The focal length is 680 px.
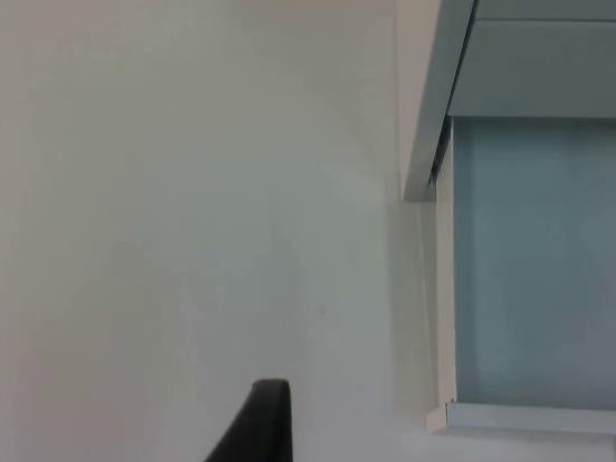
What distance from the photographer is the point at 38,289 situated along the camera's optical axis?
1.527 ft

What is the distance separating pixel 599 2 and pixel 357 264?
0.222 meters

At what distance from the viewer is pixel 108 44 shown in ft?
1.878

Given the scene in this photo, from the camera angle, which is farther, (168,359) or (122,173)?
(122,173)

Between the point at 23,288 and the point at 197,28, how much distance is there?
258 mm

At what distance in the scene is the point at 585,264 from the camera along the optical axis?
1.510 ft

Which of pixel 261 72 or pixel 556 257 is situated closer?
pixel 556 257

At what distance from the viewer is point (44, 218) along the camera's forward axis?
0.493 metres

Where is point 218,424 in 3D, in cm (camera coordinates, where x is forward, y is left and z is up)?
(41.7, 5.5, -11.9)

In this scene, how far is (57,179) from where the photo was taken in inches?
20.03

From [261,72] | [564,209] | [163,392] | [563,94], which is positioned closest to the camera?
[563,94]

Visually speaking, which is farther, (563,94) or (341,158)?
(341,158)

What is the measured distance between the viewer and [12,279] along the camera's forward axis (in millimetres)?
470

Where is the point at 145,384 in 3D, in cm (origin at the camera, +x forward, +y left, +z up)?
(43.1, 10.2, -9.7)

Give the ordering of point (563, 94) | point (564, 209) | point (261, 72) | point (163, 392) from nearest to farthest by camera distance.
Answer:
1. point (563, 94)
2. point (163, 392)
3. point (564, 209)
4. point (261, 72)

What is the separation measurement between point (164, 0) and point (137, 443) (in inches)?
14.80

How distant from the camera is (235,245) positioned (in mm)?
477

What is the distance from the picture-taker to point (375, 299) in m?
0.454

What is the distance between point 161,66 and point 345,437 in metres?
0.331

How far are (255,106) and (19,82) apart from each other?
19.4 centimetres

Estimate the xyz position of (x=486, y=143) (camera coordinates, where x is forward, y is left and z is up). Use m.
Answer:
(0.470, -0.123, 0.060)

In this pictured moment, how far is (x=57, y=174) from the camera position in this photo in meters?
0.511

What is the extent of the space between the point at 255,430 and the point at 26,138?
1.607ft
